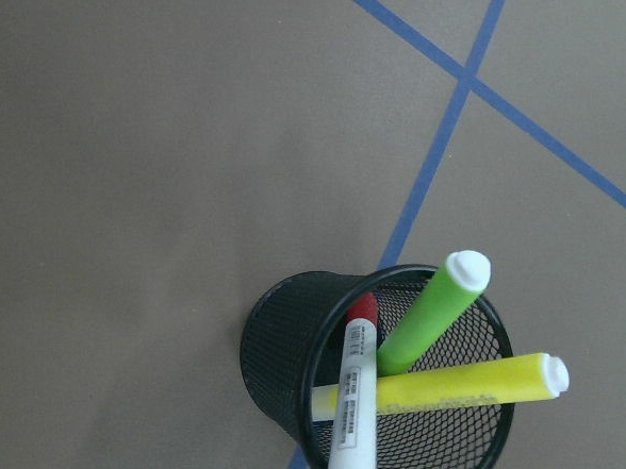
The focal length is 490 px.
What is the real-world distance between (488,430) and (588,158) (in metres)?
0.236

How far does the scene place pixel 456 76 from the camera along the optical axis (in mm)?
308

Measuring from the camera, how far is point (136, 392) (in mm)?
231

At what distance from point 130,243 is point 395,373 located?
13.4 cm

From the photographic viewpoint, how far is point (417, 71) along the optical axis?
29.8 centimetres

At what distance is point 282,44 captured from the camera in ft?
0.872

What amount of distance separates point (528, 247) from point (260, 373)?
20.1 cm

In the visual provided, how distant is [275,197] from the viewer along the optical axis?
10.24 inches

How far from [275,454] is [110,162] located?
166mm

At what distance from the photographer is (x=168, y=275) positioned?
23.8cm

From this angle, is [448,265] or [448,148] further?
[448,148]

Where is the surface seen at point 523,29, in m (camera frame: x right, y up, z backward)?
(0.142, 0.139, -0.331)

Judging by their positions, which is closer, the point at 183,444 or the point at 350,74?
the point at 183,444

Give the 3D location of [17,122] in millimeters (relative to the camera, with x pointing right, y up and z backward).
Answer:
(-130, 49, -218)

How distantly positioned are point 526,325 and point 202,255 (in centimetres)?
21.2

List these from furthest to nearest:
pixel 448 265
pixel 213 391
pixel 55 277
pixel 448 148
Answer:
pixel 448 148 → pixel 213 391 → pixel 55 277 → pixel 448 265

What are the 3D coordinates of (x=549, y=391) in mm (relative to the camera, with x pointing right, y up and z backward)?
(76, -50, -157)

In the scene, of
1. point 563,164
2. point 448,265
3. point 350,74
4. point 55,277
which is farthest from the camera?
point 563,164

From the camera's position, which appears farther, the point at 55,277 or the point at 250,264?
the point at 250,264

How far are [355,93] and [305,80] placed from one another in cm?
3.1

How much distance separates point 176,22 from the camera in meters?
0.245

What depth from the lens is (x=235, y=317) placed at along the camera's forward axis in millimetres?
249

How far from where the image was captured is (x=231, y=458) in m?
0.245
